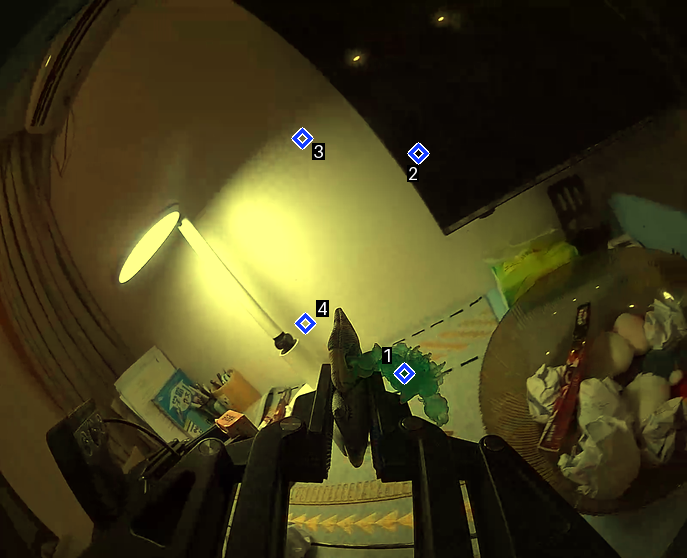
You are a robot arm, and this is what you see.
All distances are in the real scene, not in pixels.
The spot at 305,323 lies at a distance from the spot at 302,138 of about 365 mm.
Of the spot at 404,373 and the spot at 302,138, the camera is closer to the spot at 404,373.
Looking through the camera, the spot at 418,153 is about 283 mm away.
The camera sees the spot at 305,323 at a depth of 550 mm.
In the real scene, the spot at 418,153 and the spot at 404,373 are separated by 282 mm, point to point.
